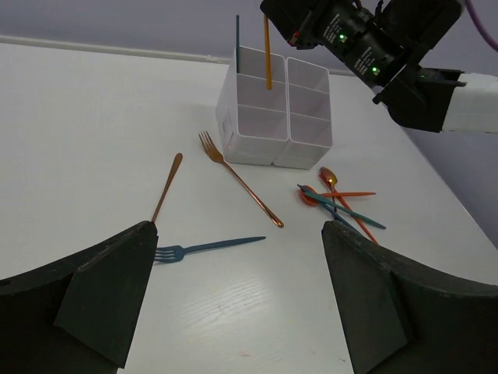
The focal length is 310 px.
### My fingers vs the teal utensil at pixel 173,253: how far apart, left to right in cm?
left: 9.8 cm

### Say whether the copper fork at pixel 210,148 is less than 20 cm from the pincer tips.
no

### How far does the arm still need to advance before the fingertips are even with the teal utensil at pixel 173,253 in cm?
about 11.1 cm

